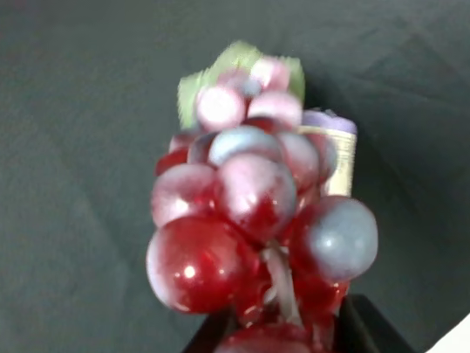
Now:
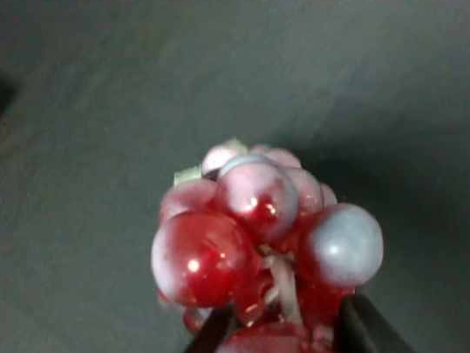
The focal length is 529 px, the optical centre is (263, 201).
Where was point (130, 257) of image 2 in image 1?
[153, 108]
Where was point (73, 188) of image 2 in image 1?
[121, 14]
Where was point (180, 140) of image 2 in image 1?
[244, 12]
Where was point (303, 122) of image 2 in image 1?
[369, 47]
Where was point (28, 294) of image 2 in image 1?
[39, 102]
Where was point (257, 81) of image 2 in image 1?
out of view
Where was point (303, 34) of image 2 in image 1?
out of view
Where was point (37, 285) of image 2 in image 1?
[51, 96]
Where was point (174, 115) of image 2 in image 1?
out of view
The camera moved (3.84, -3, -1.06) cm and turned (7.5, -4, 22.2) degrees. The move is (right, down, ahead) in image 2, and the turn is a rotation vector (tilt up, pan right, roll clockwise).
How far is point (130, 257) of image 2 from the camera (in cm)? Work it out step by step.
Same point in image 1: (153, 108)
Lens distortion: small
Corrected for the turn = (153, 108) rotated by (-7.5, 4, -22.2) degrees = (178, 217)
Shift in x = 178 - 130 = 48 px
Pixels from centre = 178 - 263 = -85 px
Depth = (focal length · move right - pixels from centre · move ahead) / shift = (529 · 3.84 - (-85) · (-1.06)) / 48 = (2031.36 - 90.1) / 48 = 1941.26 / 48 = 40.4 cm
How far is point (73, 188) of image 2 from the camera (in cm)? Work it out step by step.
Same point in image 1: (121, 14)
Lens distortion: small
Corrected for the turn = (121, 14) rotated by (-7.5, 4, -22.2) degrees = (119, 146)
Shift in x = 119 - 73 = 46 px
Pixels from centre = 119 - 263 = -144 px
Depth = (focal length · move right - pixels from centre · move ahead) / shift = (529 · 3.84 - (-144) · (-1.06)) / 46 = (2031.36 - 152.64) / 46 = 1878.72 / 46 = 40.8 cm
